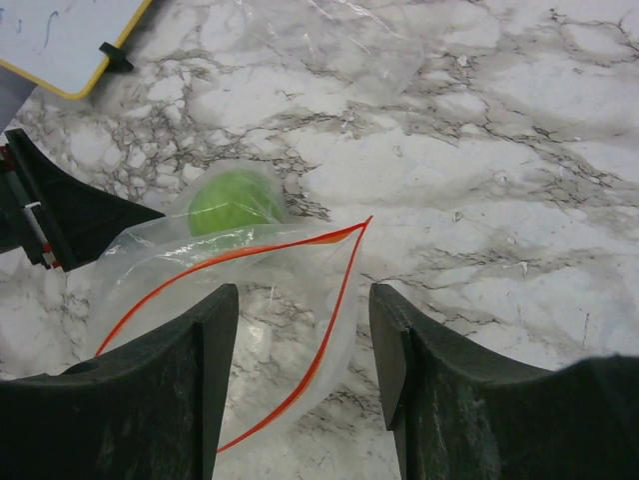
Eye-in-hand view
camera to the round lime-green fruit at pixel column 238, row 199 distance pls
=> 30.1 cm.
